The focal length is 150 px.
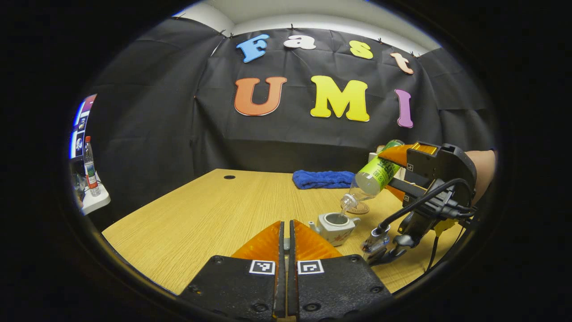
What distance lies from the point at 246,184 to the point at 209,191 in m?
0.153

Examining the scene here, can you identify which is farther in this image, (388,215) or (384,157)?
(388,215)

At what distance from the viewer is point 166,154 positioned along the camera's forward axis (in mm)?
550

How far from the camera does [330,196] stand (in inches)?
17.89

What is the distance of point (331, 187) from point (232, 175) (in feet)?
1.431

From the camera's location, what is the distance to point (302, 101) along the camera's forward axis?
0.684 m

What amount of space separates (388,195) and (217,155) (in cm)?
85.7

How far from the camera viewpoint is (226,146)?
727 mm

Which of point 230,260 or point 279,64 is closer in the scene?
point 230,260

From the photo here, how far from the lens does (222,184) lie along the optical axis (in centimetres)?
51.5

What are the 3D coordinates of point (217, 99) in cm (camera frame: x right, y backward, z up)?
(-39.0, -67.9, 42.8)

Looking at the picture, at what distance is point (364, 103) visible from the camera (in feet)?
2.106

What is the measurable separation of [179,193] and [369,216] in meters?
0.578

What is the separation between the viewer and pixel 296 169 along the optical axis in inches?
28.71

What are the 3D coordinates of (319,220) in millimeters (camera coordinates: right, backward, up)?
(58, -222, -108)

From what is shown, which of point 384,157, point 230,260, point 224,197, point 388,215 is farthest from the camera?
point 224,197

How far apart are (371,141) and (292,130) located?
440 mm

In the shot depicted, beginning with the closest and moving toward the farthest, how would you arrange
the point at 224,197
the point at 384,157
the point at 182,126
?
the point at 384,157 < the point at 224,197 < the point at 182,126

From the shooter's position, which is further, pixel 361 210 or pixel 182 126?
pixel 182 126

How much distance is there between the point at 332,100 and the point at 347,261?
78.5 centimetres

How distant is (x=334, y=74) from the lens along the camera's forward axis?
64.2 centimetres

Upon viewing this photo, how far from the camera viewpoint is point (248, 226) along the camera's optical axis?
268 millimetres

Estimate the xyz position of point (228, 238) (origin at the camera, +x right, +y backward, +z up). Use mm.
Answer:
(-106, -219, -156)
